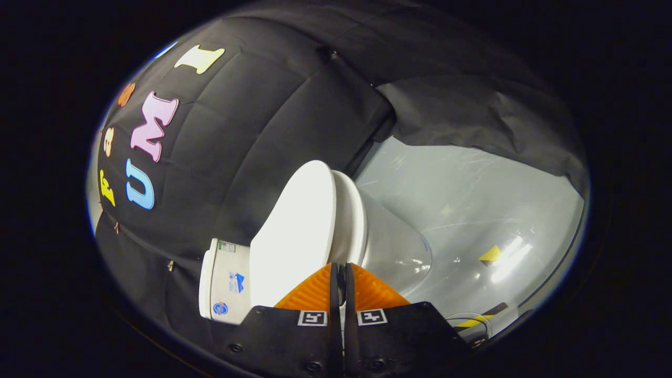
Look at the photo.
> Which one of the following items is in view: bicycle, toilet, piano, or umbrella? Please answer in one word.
Toilet
> What's the z-distance of the tank at pixel (226, 284) from the camera in m? Return JSON.
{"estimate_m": 0.354}
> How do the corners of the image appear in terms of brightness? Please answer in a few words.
Almost completely black
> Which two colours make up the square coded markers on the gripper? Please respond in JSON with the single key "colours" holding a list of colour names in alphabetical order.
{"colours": ["black", "white"]}
